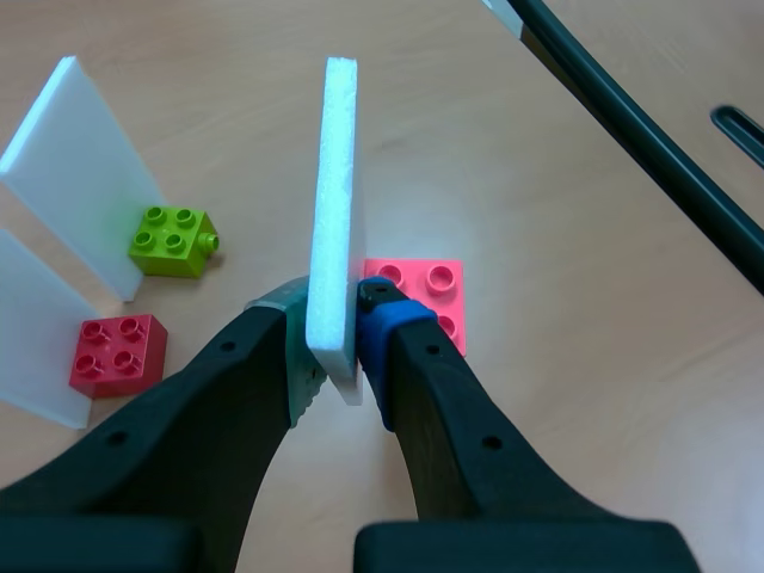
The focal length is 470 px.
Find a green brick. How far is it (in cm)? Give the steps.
Location: (176, 238)
Edges: (132, 239), (218, 244)
Apparent size = √((218 − 132)² + (244 − 239)²) = 86 px
Actual size ≈ 4.2 cm
Distance from the camera = focal length × actual size / apparent size = 470 × 4.2 / 86 = 23.0 cm
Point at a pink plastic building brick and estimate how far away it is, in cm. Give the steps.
Location: (121, 351)
Edges: (114, 317), (121, 396)
Apparent size = √((121 − 114)² + (396 − 317)²) = 79 px
Actual size ≈ 3.7 cm
Distance from the camera = focal length × actual size / apparent size = 470 × 3.7 / 79 = 22.0 cm
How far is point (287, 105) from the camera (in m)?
0.321
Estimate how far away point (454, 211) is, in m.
0.266
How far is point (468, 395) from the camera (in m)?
0.075
